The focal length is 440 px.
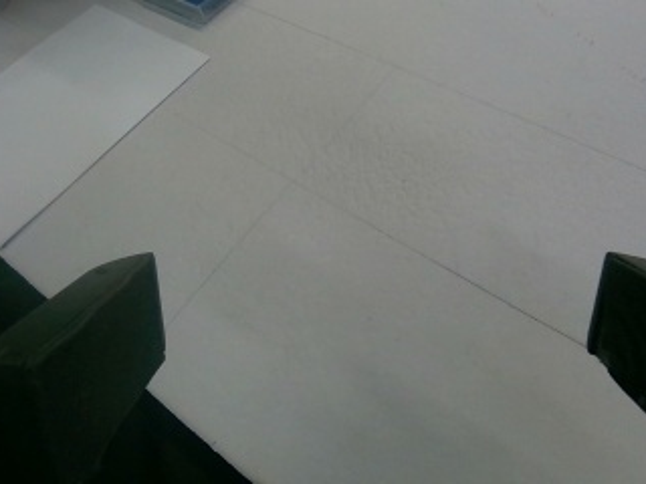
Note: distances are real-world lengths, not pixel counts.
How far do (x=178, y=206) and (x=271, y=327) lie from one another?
77mm

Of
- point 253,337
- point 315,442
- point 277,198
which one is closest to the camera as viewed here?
point 315,442

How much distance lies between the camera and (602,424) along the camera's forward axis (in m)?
0.149

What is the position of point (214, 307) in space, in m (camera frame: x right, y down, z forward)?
(-0.045, 0.027, 0.184)

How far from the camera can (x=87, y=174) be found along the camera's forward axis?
0.734ft

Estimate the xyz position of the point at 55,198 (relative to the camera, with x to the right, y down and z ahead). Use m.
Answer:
(-0.132, -0.021, 0.219)

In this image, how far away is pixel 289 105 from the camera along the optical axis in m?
0.233

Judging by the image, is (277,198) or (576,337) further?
(277,198)

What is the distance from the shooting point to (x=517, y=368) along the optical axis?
0.528 ft

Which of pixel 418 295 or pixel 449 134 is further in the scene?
pixel 449 134

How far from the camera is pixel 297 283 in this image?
18.5 centimetres

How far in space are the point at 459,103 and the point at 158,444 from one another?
0.204 metres

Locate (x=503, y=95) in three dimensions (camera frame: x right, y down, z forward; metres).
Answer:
(0.093, -0.075, 0.222)

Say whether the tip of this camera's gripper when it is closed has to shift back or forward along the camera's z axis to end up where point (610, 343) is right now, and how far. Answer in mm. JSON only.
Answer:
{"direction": "back", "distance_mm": 29}

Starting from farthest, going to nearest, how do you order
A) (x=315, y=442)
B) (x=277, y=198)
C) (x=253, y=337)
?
(x=277, y=198) > (x=253, y=337) > (x=315, y=442)

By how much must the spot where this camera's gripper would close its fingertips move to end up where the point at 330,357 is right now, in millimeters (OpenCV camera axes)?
(-9, 38, 58)

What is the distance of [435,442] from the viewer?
0.500ft

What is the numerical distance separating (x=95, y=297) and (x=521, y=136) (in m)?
0.200

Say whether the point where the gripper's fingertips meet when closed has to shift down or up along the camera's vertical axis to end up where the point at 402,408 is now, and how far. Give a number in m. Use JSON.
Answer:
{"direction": "down", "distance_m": 0.054}

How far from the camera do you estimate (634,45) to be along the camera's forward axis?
230 millimetres

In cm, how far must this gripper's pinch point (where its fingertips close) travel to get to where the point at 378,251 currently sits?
7.7

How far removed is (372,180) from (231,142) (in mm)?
76

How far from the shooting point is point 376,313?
6.93 inches

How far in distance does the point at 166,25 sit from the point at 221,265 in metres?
0.175

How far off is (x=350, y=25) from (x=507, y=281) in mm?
176

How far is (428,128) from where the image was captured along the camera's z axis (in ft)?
0.711
